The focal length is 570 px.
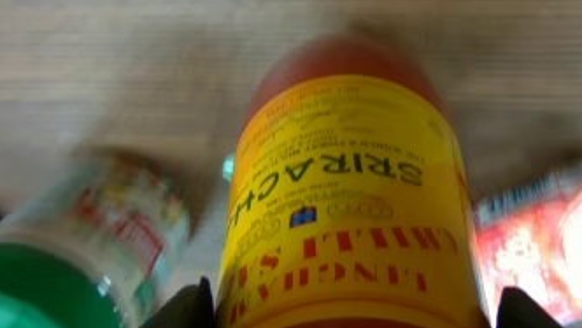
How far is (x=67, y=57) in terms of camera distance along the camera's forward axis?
0.24 meters

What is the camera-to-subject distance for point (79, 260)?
0.21 metres

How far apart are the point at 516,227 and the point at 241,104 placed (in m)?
0.11

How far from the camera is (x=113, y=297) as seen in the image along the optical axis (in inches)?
8.43

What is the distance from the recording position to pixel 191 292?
0.09 metres

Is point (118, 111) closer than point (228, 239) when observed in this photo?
No

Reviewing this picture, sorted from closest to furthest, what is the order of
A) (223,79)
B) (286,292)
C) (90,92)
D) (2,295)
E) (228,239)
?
(286,292), (228,239), (2,295), (223,79), (90,92)

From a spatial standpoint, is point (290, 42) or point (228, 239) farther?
point (290, 42)

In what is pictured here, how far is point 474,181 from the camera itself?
0.722 ft

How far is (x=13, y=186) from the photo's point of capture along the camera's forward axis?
28.8 cm

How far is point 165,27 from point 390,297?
0.17m

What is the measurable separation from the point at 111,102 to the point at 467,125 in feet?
0.47

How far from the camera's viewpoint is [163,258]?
24.3 cm

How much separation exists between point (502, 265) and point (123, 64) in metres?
0.17

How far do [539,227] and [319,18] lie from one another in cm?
10.7

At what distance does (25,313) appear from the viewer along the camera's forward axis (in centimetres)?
19.4

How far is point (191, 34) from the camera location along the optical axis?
0.22m

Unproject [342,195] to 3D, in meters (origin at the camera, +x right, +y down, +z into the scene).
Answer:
(0.008, 0.005, 0.090)

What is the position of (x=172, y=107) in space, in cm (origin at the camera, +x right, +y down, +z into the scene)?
(-4.7, -2.3, 23.7)

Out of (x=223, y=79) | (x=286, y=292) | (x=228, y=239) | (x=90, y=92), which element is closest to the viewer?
(x=286, y=292)

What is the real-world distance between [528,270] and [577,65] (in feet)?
0.25

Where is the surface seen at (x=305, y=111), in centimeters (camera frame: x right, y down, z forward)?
(0.3, -1.0, 10.7)

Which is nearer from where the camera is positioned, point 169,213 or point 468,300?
point 468,300
